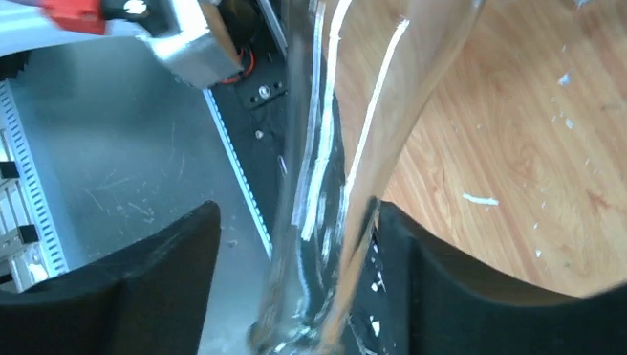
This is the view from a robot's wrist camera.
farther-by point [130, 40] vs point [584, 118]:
0.194 m
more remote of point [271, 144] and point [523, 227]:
point [271, 144]
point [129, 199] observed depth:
0.581 m
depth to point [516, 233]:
0.401 m
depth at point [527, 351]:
0.049 m
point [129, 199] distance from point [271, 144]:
0.239 m
